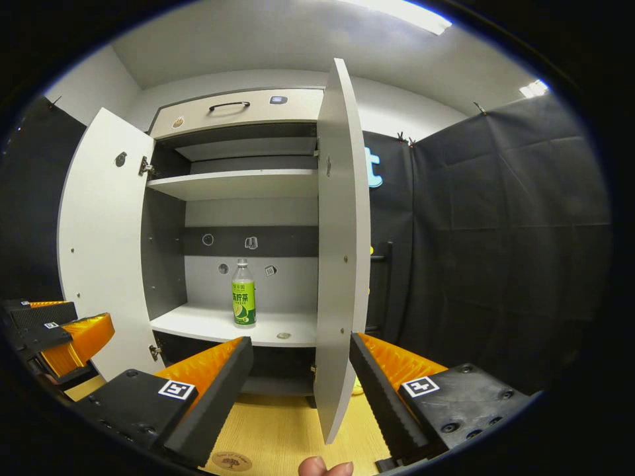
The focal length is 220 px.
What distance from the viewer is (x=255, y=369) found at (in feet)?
1.93

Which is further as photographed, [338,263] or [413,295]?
[413,295]

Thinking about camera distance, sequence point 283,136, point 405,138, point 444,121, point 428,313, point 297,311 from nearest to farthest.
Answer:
point 283,136
point 297,311
point 428,313
point 405,138
point 444,121

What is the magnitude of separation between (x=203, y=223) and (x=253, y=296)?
0.40 metres

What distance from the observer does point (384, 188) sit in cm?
118.0

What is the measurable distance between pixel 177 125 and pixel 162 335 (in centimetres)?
70.2

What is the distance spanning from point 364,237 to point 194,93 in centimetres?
196.9

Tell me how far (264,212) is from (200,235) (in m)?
0.27

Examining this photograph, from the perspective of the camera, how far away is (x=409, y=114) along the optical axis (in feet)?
4.73

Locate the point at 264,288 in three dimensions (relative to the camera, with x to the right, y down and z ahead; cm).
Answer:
(-19.6, 21.4, 75.2)

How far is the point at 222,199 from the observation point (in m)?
0.74

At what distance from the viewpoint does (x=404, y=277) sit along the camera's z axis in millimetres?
1160

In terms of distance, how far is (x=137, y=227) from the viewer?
0.39m

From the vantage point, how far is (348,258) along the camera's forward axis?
0.23m

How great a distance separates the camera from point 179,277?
648 mm

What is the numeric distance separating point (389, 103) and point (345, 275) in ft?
6.26

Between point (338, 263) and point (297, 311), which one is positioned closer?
point (338, 263)

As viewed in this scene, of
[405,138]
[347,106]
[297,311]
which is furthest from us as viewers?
[405,138]

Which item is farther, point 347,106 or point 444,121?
point 444,121

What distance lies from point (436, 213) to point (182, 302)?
51.09 inches

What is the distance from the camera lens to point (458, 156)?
871 mm

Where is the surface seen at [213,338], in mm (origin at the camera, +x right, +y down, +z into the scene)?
(-257, 288, 434)

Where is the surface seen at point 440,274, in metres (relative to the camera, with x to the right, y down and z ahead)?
(0.648, 0.209, 0.963)
